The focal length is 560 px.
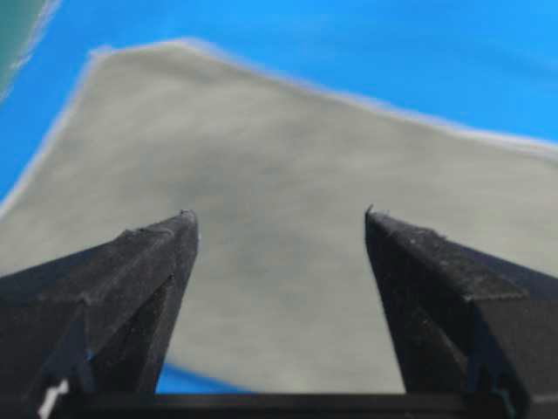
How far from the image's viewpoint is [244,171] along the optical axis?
15.63 inches

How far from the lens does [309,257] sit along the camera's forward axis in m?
0.359

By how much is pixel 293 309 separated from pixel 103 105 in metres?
0.221

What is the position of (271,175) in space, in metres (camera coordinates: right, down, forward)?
(0.002, -0.022, 0.394)

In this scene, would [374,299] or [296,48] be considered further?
[296,48]

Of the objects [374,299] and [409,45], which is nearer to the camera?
[374,299]

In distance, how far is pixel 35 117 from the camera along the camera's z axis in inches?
16.85

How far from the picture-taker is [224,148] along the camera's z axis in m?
0.408

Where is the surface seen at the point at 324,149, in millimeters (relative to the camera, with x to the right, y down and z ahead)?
(41, -41, 404)

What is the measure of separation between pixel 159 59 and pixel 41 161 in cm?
12.6

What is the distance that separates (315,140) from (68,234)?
185 mm

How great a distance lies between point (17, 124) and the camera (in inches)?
16.74

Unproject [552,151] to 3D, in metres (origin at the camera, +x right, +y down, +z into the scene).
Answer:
(0.196, -0.038, 0.382)

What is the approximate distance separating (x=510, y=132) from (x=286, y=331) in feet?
0.753

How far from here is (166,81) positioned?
1.450 ft

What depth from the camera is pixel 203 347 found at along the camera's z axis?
0.332m

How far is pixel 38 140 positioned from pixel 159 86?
0.100 metres

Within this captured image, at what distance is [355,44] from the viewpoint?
0.467m

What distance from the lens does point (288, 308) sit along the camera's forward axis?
0.342 metres
